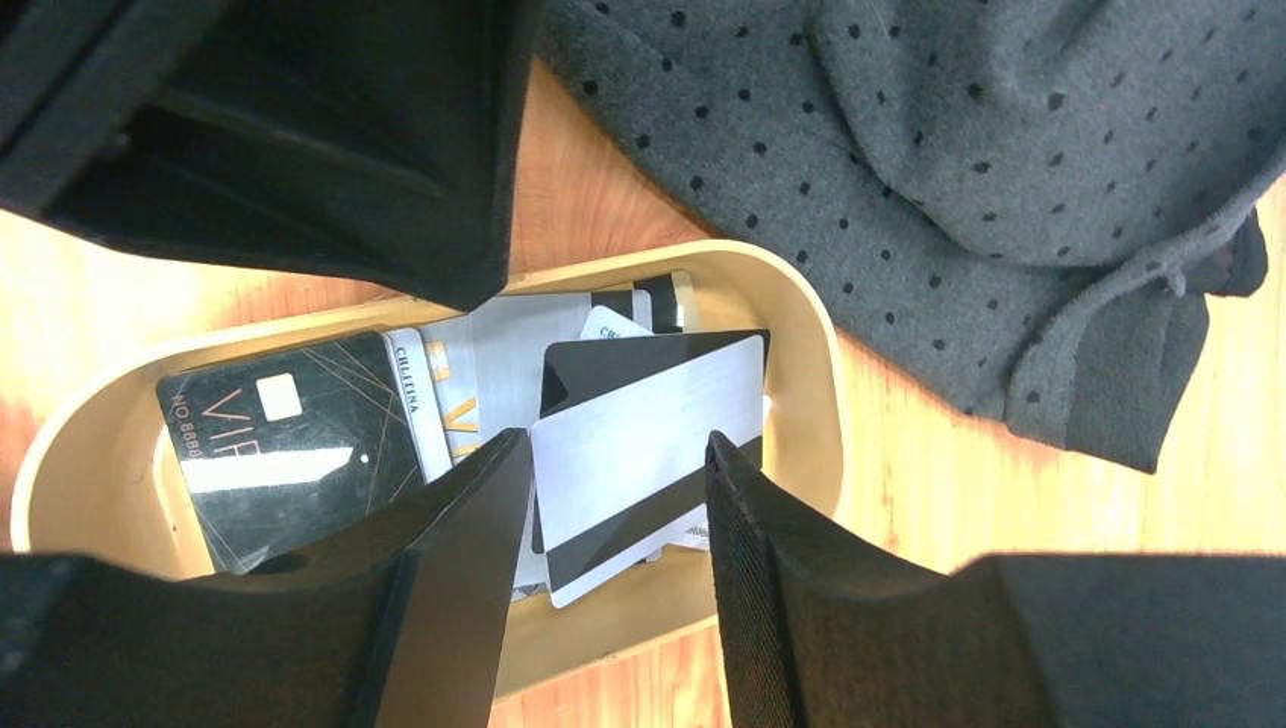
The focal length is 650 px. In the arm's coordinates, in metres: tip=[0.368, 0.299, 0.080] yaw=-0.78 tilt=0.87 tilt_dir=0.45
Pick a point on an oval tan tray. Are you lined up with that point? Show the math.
Oval tan tray: at (100, 493)
Where the gripper would land if lowered vertically: (593, 436)
Error right in the picture ≈ -0.109 m
Error up in the picture ≈ -0.012 m
Picture right, in the arm's axes = (cos(yaw), sin(yaw)) = (cos(-0.78), sin(-0.78)) = (0.711, -0.703)
Picture up, in the arm's axes = (-sin(yaw), cos(yaw)) = (0.703, 0.711)
Move = error right * picture right + error up * picture up = -0.109 * (0.711, -0.703) + (-0.012) * (0.703, 0.711) = (-0.086, 0.068) m
New position = tip + move = (0.368, 0.299) + (-0.086, 0.068) = (0.282, 0.367) m
Length of the move = sqrt((-0.086)^2 + 0.068^2) = 0.110 m
Lined up (within 0.02 m)? 0.110 >= 0.02, so no
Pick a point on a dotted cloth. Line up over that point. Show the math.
Dotted cloth: at (998, 158)
Where the gripper would land if lowered vertically: (593, 436)
Error right in the picture ≈ 0.111 m
Error up in the picture ≈ 0.074 m
Picture right, in the arm's axes = (cos(yaw), sin(yaw)) = (cos(-0.78), sin(-0.78)) = (0.711, -0.703)
Picture up, in the arm's axes = (-sin(yaw), cos(yaw)) = (0.703, 0.711)
Move = error right * picture right + error up * picture up = 0.111 * (0.711, -0.703) + 0.074 * (0.703, 0.711) = (0.131, -0.025) m
New position = tip + move = (0.368, 0.299) + (0.131, -0.025) = (0.499, 0.274) m
Length of the move = sqrt(0.131^2 + (-0.025)^2) = 0.133 m
Lined up to begin with (within 0.02 m)? 0.133 >= 0.02, so no
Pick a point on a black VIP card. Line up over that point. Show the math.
Black VIP card: at (287, 417)
Where the gripper would land if lowered vertically: (593, 436)
Error right in the picture ≈ -0.071 m
Error up in the picture ≈ 0.003 m
Picture right, in the arm's axes = (cos(yaw), sin(yaw)) = (cos(-0.78), sin(-0.78)) = (0.711, -0.703)
Picture up, in the arm's axes = (-sin(yaw), cos(yaw)) = (0.703, 0.711)
Move = error right * picture right + error up * picture up = -0.071 * (0.711, -0.703) + 0.003 * (0.703, 0.711) = (-0.048, 0.052) m
New position = tip + move = (0.368, 0.299) + (-0.048, 0.052) = (0.320, 0.351) m
Length of the move = sqrt((-0.048)^2 + 0.052^2) = 0.071 m
Lined up to begin with (within 0.02 m)? 0.071 >= 0.02, so no
